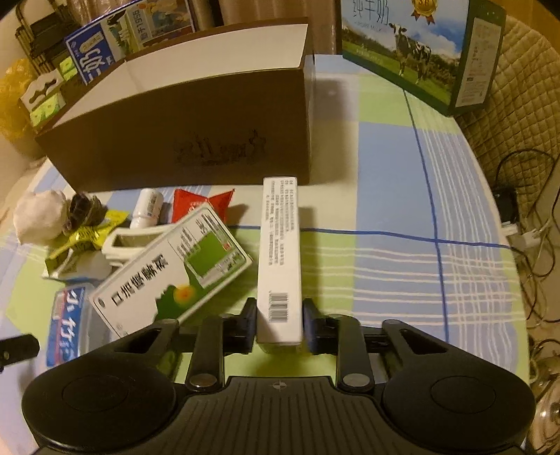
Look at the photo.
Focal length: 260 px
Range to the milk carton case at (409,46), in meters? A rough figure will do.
about 0.27 meters

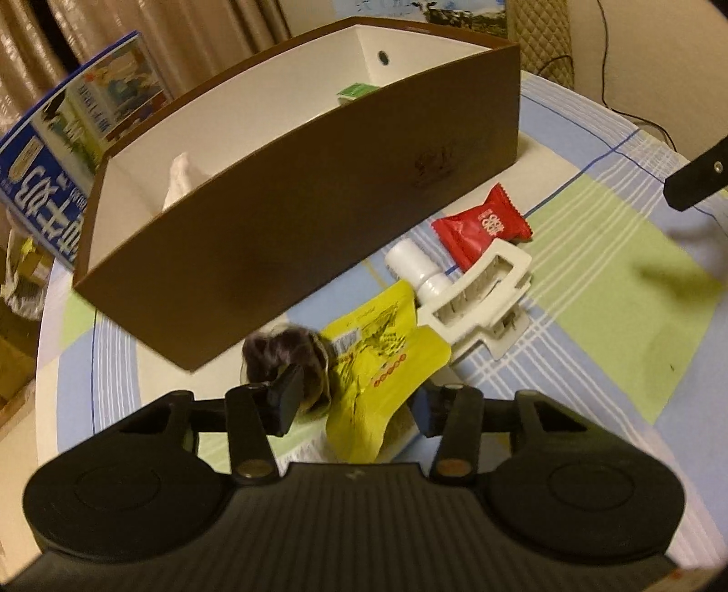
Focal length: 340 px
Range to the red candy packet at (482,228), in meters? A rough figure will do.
about 0.22 meters

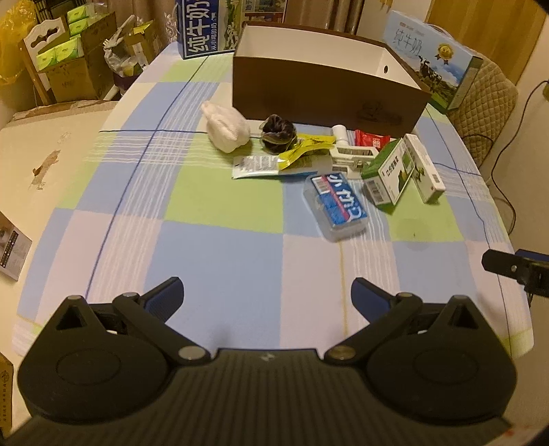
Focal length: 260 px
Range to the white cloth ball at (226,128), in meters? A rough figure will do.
about 0.31 meters

